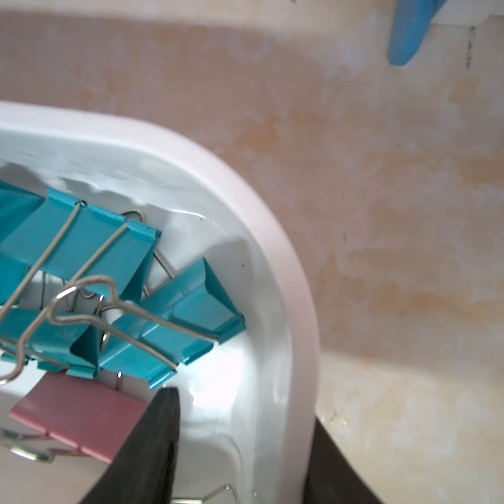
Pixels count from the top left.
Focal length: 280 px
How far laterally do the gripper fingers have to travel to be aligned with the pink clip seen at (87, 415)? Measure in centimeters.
left 6.2
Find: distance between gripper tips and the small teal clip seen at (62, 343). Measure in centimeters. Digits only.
7.8
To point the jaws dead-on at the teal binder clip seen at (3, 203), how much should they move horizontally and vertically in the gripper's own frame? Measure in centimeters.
left 10.3, up 4.6
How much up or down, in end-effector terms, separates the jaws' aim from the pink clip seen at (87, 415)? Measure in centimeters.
down 3.5
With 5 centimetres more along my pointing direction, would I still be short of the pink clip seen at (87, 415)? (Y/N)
N.
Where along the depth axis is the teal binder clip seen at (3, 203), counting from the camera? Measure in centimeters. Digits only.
13.3
